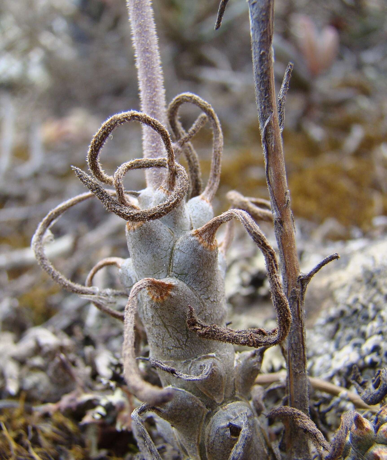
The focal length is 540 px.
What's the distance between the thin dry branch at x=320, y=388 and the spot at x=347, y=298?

about 27 mm

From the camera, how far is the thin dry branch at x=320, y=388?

about 97 mm

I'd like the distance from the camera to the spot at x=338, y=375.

about 102 mm

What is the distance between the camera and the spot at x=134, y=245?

about 84 mm

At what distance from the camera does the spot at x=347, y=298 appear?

about 118 mm

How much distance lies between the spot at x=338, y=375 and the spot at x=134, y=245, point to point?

about 48 mm

